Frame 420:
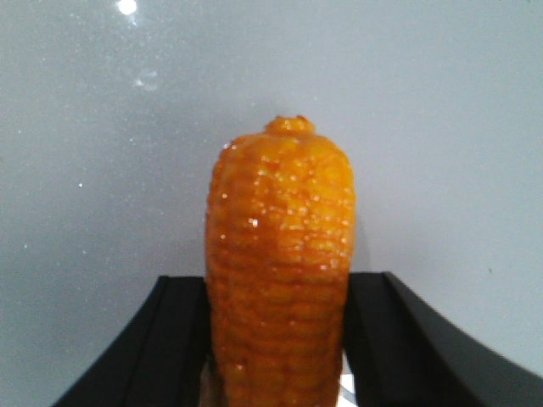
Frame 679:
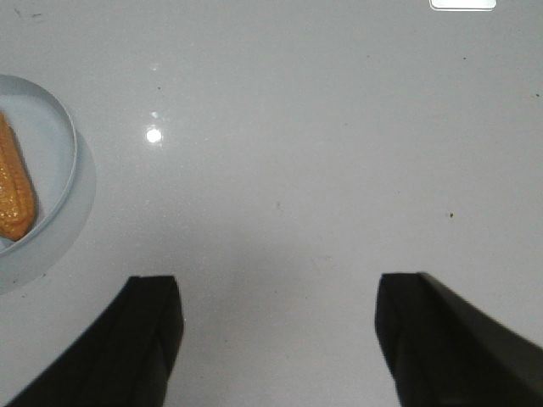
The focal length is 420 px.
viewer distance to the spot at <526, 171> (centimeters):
38.2
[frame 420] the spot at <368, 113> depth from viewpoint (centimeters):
15.1
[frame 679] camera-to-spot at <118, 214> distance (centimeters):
36.2
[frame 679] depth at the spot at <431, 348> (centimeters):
8.4
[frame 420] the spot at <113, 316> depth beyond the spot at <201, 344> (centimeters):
4.2
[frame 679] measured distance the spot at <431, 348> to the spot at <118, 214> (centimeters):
32.2
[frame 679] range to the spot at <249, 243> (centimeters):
35.3
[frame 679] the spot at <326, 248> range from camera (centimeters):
35.3
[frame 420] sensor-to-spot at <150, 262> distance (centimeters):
14.4
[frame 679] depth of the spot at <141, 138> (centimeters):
38.9
